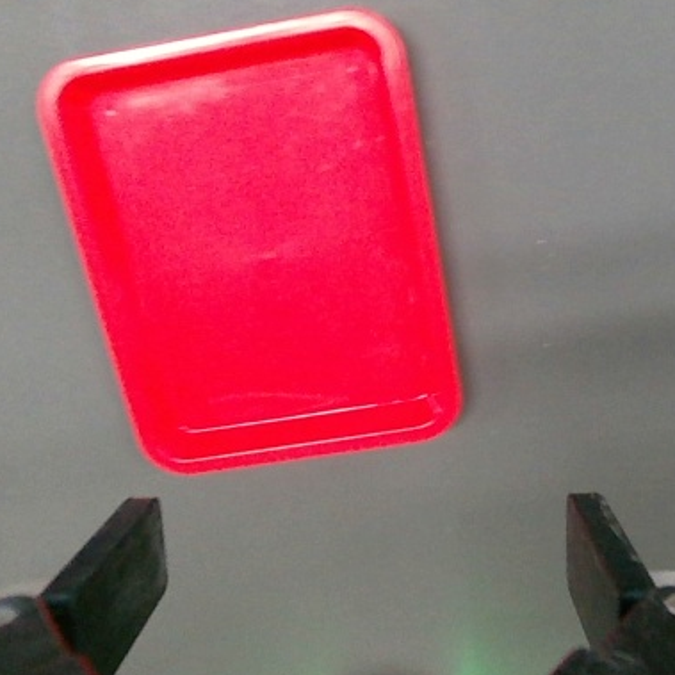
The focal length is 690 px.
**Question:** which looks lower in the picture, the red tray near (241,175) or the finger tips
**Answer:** the finger tips

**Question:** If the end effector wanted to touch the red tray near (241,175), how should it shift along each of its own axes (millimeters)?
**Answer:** left by 121mm, up by 110mm and forward by 378mm

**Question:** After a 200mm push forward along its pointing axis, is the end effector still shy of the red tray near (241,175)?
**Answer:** yes

